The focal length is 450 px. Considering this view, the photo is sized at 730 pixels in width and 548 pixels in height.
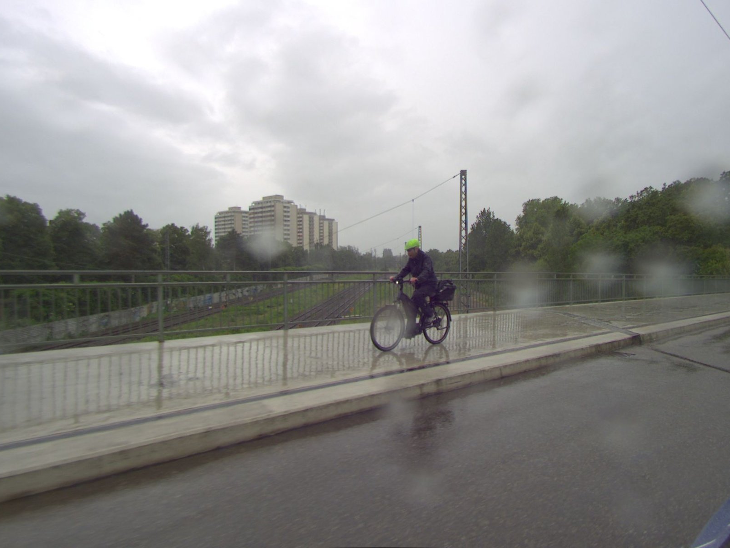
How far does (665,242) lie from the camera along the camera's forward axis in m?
44.3

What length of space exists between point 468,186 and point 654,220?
112ft

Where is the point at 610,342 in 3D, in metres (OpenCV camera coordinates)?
(4.79, 1.28, 8.63)

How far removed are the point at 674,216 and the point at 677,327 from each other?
42613 mm

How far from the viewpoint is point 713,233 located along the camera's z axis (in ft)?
135

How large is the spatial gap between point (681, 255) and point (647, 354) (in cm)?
4090

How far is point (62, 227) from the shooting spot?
75.1 metres

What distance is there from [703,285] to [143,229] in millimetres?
79394

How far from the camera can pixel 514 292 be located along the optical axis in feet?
47.9

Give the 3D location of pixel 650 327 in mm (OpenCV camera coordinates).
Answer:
(6742, 1202, 10390)

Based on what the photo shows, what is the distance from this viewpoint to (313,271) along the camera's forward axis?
9847 mm

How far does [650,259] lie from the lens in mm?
49108

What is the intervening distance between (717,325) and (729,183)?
74858 mm

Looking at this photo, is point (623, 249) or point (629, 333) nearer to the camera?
point (629, 333)

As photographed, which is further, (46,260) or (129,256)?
(129,256)

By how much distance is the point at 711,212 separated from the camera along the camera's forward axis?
163 ft

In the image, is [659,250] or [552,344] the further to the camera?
[659,250]

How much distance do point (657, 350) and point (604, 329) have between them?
1.52m

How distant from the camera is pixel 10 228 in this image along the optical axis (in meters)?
65.4

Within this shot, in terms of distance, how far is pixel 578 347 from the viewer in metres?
7.86

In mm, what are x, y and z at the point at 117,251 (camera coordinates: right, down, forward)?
(-40711, -3544, 76829)

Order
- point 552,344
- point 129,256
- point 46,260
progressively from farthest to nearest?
point 129,256
point 46,260
point 552,344

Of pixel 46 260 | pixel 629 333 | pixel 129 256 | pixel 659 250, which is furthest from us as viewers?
pixel 129 256
